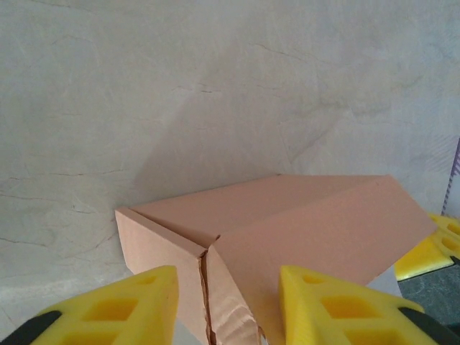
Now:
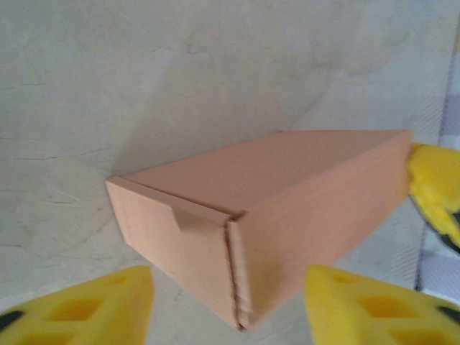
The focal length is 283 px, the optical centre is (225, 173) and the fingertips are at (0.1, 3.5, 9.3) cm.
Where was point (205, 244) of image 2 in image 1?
[186, 272]
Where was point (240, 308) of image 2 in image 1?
[211, 329]
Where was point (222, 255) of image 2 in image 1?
[198, 281]
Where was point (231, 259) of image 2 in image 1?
[205, 285]
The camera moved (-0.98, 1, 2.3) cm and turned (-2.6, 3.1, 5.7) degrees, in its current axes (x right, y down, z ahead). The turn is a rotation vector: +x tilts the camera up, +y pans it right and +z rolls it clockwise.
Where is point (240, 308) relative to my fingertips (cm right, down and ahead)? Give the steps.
Same point in image 1: (211, 329)
Lens distortion: small
With the camera's turn undone = (211, 329) rotated by (2.6, -3.1, -5.7) degrees = (211, 314)
Shift in x = 211 - 240 = -29 px
Pixels from centre = 211 - 225 = -14 px
Depth = (focal length × move right - pixels from centre × move ahead) / shift = (283 × (-0.98) - (-14) × 2.3) / (-29) = (-277.34 - (-32.2)) / (-29) = -245.14 / (-29) = 8.5 cm
Right of the camera = (x - centre x) × depth / focal length = (240 - 225) × 8.5 / 283 = 0.5 cm
Down from the camera = (y - centre y) × depth / focal length = (308 - 173) × 8.5 / 283 = 4.1 cm
From the fingertips = (right, down, depth) - fingertips = (0.5, 4.1, 8.5) - (0.1, 3.5, 9.3) = (0.4, 0.6, -0.8) cm
Would closing now pinch that exact spot? yes
